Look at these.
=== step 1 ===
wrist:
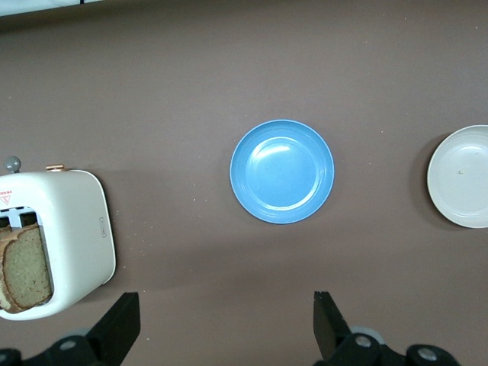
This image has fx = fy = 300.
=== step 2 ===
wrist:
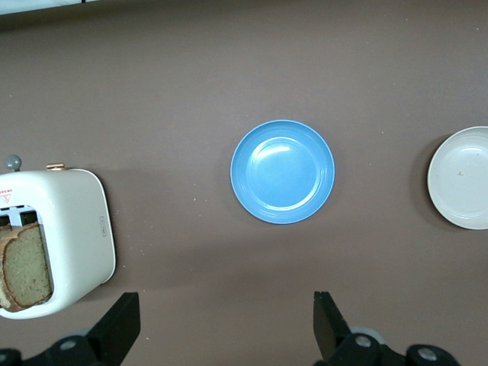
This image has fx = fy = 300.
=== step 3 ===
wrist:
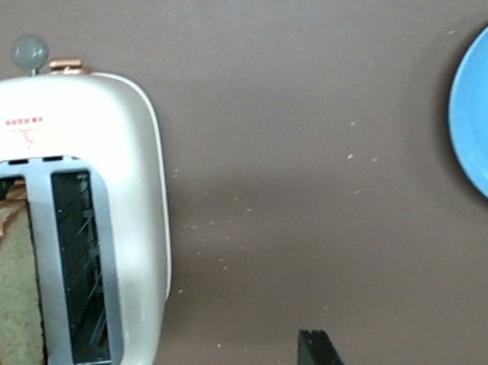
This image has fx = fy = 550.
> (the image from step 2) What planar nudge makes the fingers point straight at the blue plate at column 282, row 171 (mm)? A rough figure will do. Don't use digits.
right: seventy-nine millimetres, up: fifty-four millimetres
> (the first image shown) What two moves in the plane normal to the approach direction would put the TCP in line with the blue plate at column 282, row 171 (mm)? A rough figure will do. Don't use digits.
right: seventy-nine millimetres, up: fifty-four millimetres
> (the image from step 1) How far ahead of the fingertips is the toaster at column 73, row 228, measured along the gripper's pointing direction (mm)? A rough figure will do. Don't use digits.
three hundred three millimetres
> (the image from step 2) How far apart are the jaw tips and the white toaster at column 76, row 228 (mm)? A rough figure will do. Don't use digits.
four hundred ten millimetres
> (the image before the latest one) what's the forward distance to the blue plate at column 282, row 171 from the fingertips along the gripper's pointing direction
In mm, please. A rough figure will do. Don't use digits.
four hundred twenty-two millimetres
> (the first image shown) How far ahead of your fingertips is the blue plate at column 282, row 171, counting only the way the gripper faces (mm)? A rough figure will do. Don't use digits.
four hundred twenty-two millimetres
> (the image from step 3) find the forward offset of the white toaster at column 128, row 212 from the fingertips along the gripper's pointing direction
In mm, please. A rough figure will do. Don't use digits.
one hundred eighty-two millimetres
